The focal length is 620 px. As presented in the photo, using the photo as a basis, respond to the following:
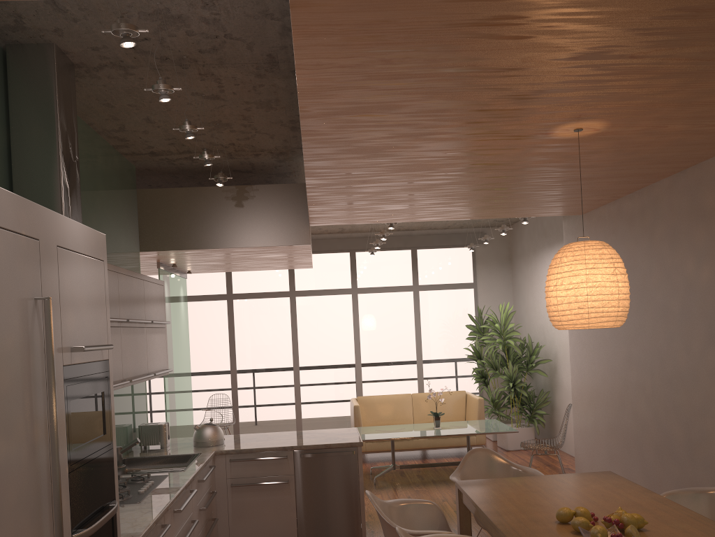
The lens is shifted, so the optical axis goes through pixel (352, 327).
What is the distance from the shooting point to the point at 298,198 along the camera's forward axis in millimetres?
5717

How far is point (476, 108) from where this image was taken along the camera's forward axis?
9.22 ft

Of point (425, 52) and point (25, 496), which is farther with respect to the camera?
point (425, 52)

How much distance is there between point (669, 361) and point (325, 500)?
283 cm

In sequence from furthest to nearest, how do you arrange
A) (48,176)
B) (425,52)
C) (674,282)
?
(674,282)
(48,176)
(425,52)

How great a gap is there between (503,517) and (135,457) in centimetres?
299

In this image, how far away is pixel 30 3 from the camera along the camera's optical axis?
286 cm

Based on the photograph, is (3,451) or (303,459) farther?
(303,459)

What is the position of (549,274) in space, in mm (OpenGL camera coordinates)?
(1015, 279, -3190)

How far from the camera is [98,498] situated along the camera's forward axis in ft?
7.91

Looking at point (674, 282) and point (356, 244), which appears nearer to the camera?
point (674, 282)

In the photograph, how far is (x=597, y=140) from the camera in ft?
11.2

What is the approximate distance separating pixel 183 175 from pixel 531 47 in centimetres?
446

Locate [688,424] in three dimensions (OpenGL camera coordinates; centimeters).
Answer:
(235, -67, -432)

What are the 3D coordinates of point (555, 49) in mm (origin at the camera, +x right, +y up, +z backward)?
(734, 1009, -2232)

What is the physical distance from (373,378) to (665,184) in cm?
631

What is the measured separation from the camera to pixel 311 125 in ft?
9.60

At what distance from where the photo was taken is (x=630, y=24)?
81.4 inches

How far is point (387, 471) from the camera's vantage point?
736cm

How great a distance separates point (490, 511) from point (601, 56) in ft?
7.31

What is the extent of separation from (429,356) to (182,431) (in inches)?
179

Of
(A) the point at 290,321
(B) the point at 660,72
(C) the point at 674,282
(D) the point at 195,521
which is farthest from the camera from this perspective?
(A) the point at 290,321

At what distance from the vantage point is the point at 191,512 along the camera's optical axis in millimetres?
4044
